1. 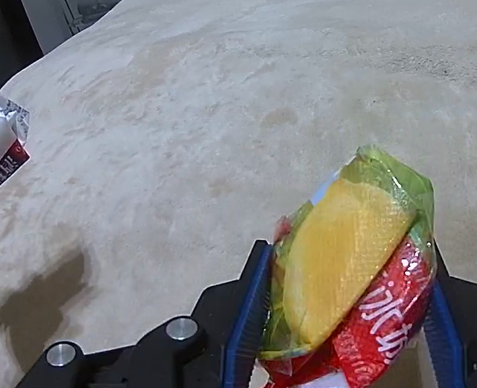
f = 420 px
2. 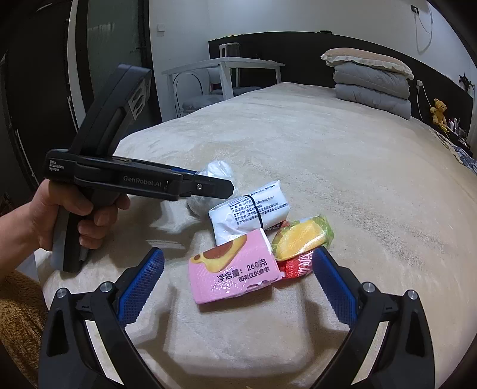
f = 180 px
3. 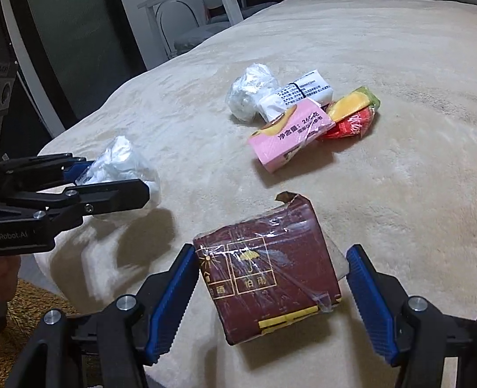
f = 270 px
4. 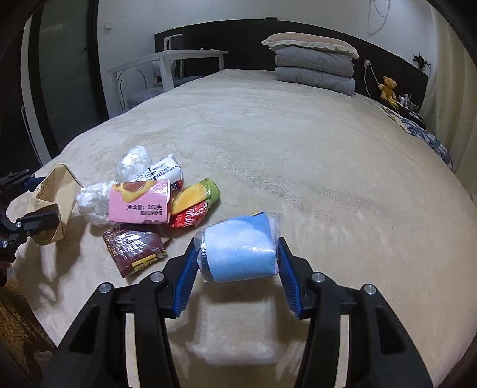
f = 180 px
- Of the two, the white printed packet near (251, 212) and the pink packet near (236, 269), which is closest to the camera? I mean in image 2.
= pink packet
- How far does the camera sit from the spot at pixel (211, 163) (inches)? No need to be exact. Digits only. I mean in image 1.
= 11
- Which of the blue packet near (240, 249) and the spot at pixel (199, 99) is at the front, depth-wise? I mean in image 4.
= blue packet near (240, 249)
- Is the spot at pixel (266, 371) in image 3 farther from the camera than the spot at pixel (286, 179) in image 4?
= No.
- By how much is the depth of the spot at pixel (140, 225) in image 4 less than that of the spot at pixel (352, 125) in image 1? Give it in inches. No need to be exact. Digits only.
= 4
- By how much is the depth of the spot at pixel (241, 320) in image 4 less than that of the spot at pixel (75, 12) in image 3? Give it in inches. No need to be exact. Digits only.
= 39
